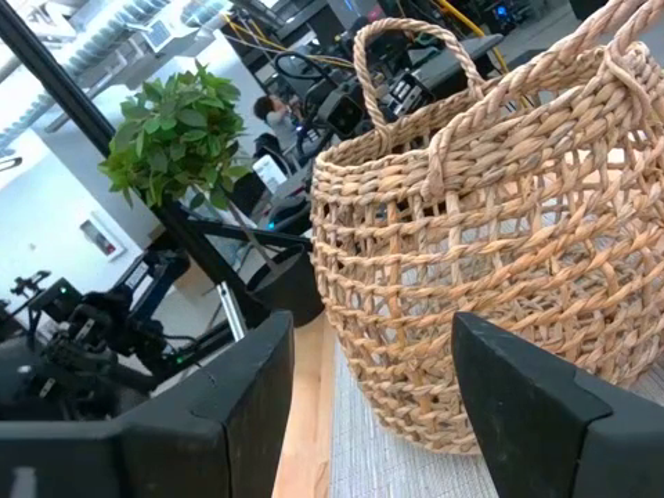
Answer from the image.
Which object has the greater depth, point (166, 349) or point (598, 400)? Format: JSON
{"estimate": "point (166, 349)"}
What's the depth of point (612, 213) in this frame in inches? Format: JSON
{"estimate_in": 9.2}
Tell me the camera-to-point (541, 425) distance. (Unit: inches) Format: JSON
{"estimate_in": 2.7}
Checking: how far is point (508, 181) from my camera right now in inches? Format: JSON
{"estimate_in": 9.2}
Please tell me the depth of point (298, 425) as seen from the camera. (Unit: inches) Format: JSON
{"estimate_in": 20.5}
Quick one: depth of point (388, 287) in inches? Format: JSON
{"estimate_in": 10.5}
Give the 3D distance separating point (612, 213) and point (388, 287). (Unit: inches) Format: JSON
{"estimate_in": 5.0}
